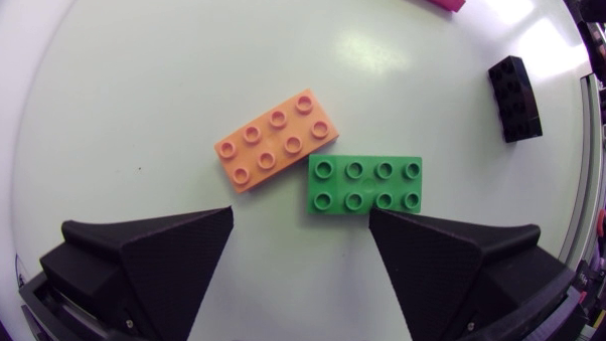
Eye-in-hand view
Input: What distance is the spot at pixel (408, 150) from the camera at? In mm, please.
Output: 134 millimetres
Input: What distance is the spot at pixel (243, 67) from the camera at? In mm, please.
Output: 141 millimetres
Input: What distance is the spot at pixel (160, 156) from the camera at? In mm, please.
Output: 143 millimetres
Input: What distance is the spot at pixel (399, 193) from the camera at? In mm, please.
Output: 114 millimetres
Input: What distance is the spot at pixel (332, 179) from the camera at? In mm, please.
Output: 116 millimetres
